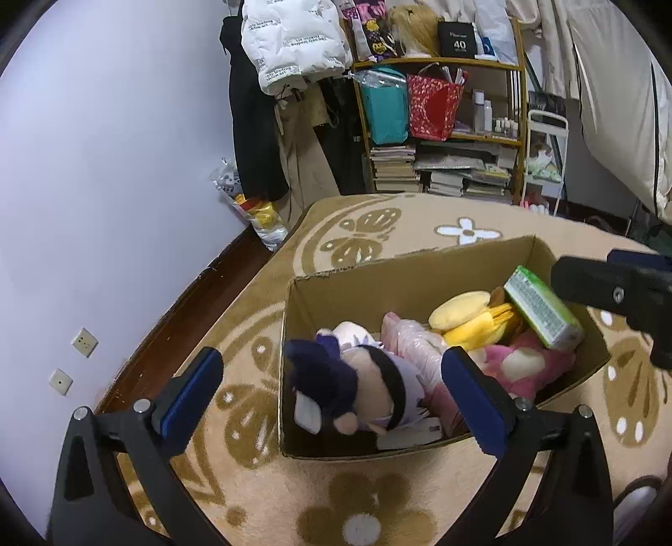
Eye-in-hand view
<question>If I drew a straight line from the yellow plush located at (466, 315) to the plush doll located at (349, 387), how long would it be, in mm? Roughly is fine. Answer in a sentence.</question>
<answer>Between the yellow plush located at (466, 315) and the plush doll located at (349, 387), the distance is 111 millimeters.</answer>
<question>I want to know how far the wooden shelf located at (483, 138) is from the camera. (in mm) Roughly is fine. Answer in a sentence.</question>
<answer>The z-distance from the camera to the wooden shelf located at (483, 138) is 807 millimeters.</answer>
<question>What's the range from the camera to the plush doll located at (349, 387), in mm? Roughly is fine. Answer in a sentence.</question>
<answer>By my estimate, the plush doll located at (349, 387) is 136 millimeters from the camera.</answer>
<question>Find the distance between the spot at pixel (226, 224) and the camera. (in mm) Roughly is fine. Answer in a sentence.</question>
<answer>Looking through the camera, the spot at pixel (226, 224) is about 1163 millimeters away.</answer>
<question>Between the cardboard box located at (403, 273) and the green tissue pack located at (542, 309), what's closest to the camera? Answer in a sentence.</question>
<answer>The nearer to the camera, of the cardboard box located at (403, 273) and the green tissue pack located at (542, 309), is the green tissue pack.</answer>
